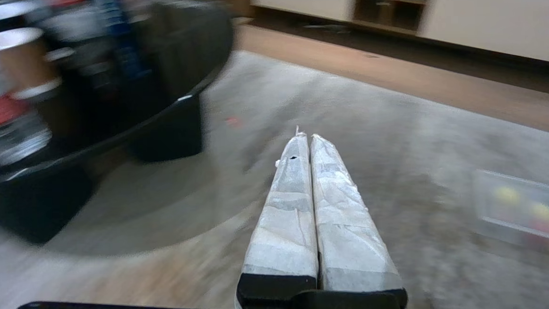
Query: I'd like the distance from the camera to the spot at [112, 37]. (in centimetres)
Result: 74.5 centimetres
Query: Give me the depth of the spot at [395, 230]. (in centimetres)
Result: 83.5 centimetres
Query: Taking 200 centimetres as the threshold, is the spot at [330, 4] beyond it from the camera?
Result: nope
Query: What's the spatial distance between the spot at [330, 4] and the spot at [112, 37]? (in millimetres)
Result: 1242 millimetres
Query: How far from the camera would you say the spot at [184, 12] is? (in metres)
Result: 0.829 metres
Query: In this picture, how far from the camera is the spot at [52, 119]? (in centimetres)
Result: 52.7 centimetres
